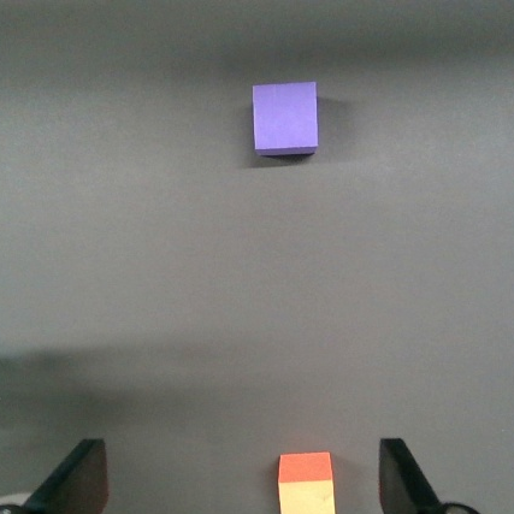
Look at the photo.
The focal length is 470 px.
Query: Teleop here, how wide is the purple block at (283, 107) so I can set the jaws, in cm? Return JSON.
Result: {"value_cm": 5.9}
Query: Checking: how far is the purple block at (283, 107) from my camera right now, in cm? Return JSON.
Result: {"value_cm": 44.4}
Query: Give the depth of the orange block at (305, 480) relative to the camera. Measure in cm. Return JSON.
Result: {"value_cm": 50.6}
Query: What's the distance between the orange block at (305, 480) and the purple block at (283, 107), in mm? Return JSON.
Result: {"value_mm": 388}
